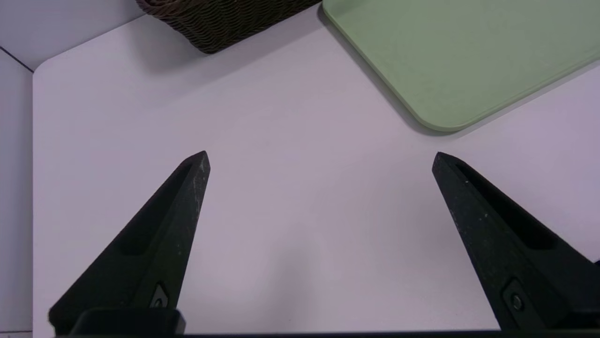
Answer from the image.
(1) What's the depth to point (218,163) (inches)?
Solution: The depth is 13.2 inches.
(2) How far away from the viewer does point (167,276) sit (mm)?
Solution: That's 80 millimeters.
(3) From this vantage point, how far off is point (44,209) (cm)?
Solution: Estimated at 35.1 centimeters.
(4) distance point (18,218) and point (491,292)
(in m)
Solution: 0.461 meters or so.
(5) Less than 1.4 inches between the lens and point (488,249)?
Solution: Nope.
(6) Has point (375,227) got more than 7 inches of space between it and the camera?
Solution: Yep.
